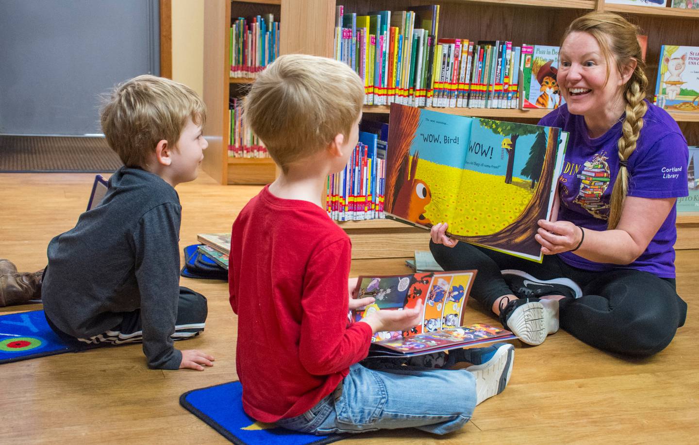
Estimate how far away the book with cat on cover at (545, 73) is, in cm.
250.6
